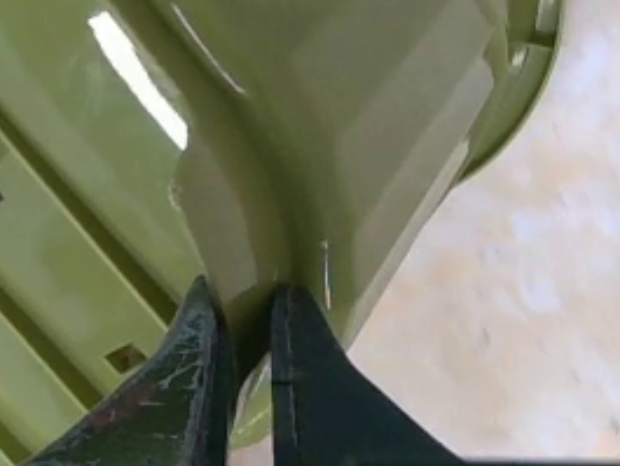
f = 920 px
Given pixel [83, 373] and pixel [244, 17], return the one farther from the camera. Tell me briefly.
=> That would be pixel [83, 373].
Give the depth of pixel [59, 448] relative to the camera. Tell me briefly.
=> Estimated at 0.084 m.
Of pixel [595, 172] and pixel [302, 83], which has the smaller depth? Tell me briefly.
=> Pretty sure it's pixel [302, 83].
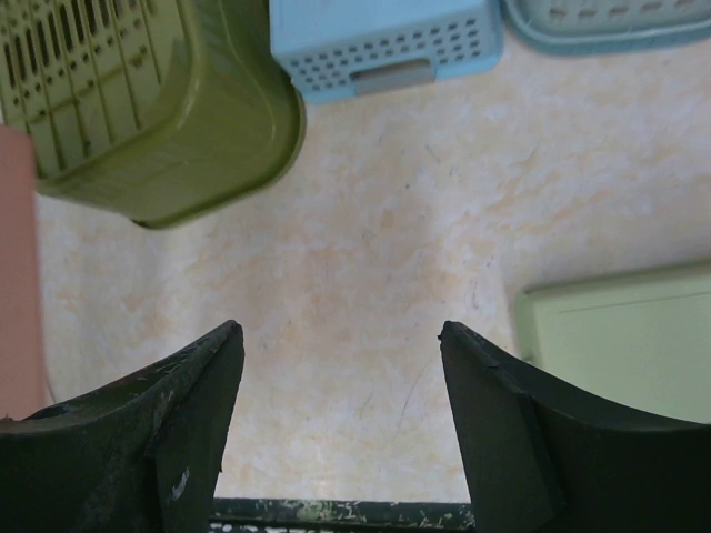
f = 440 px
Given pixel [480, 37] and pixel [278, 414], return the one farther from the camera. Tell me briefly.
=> That would be pixel [278, 414].
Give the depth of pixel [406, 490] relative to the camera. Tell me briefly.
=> Estimated at 0.420 m.
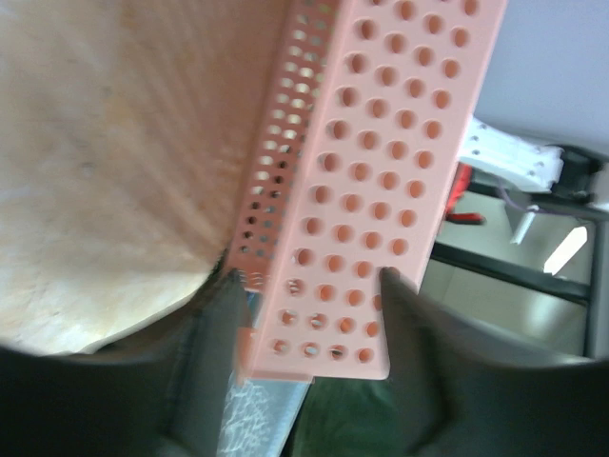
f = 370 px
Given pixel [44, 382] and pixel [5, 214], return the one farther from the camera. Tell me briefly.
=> That would be pixel [5, 214].
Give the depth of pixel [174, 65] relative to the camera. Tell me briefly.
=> Estimated at 0.232 m.
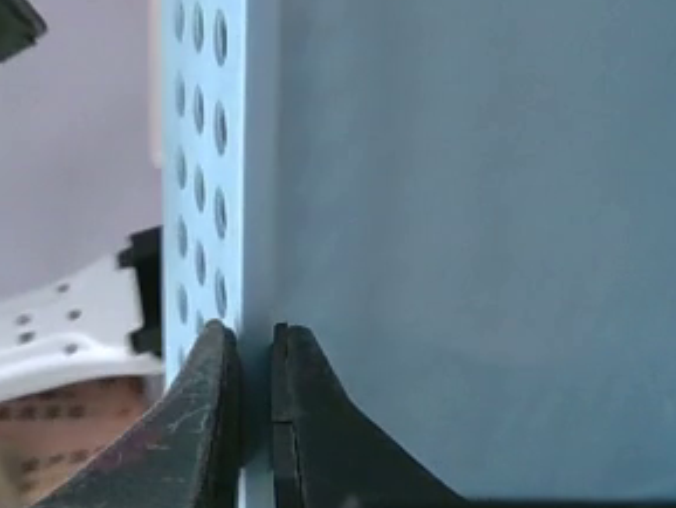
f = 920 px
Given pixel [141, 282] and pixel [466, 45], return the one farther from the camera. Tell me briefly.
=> That would be pixel [141, 282].
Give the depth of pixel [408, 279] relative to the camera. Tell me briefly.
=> Estimated at 0.227 m.
